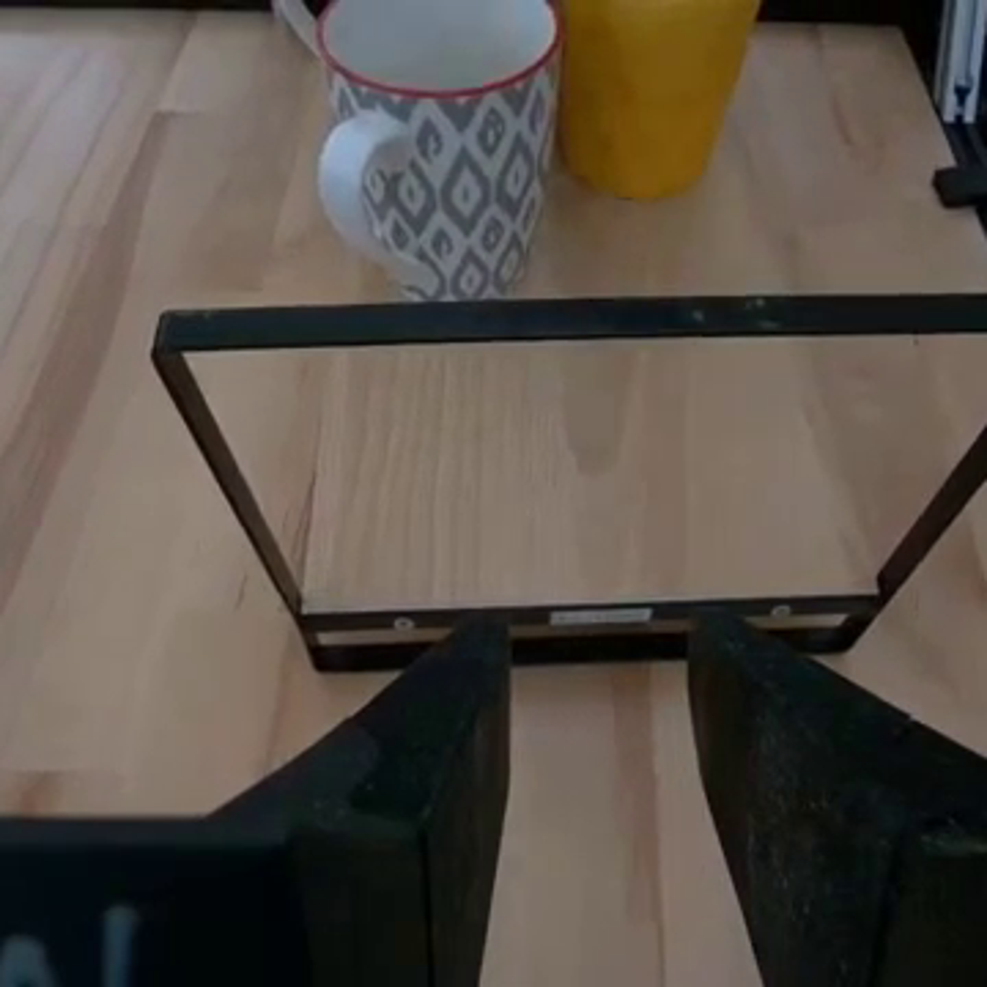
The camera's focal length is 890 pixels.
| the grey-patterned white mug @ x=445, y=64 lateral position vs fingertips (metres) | 0.042 left |
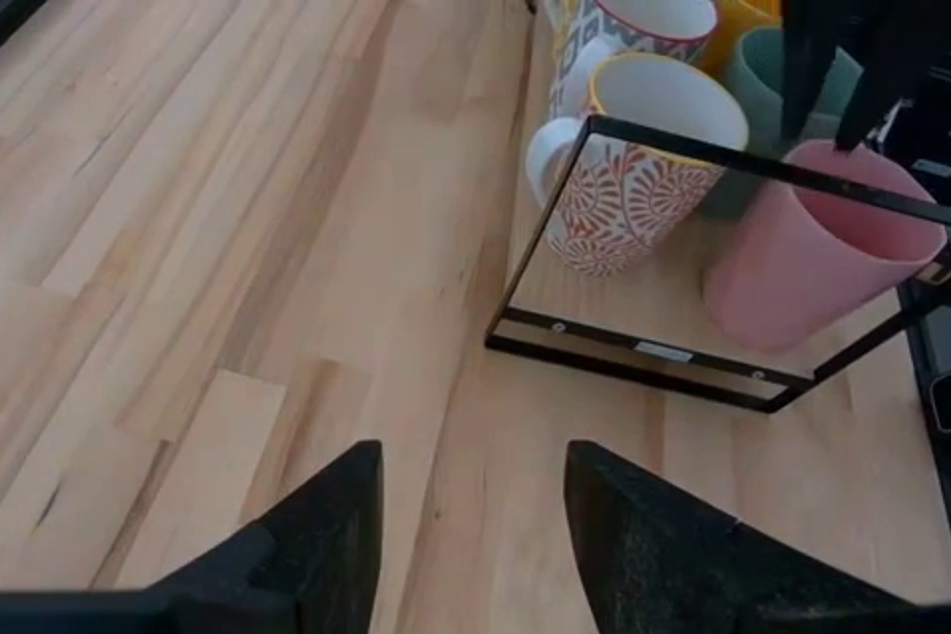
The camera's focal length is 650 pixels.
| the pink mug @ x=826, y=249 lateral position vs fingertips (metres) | 0.188 right |
